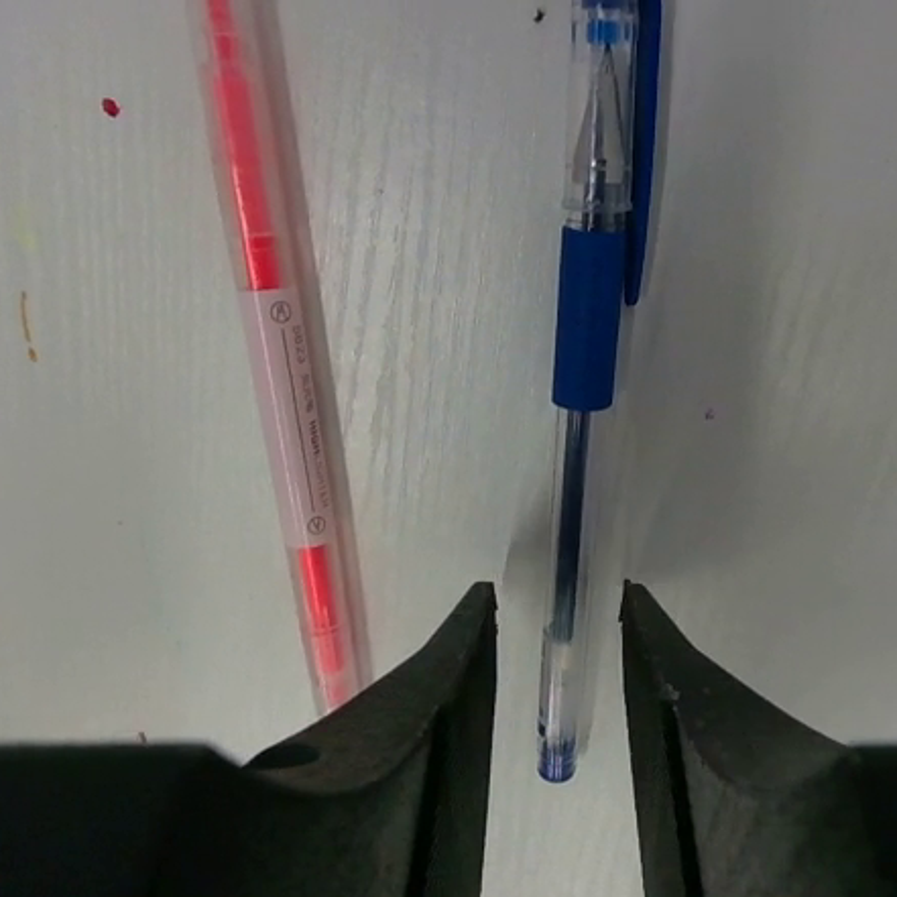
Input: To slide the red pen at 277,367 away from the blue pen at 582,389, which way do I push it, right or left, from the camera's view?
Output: Left.
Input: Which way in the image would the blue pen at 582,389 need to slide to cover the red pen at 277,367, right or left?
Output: Left.
